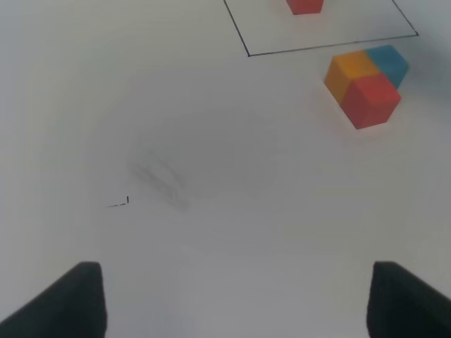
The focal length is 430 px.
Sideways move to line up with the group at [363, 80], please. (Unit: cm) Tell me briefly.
Should be 13.5cm to the right.
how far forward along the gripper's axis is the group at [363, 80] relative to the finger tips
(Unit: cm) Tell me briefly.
33.6cm in the pointing direction.
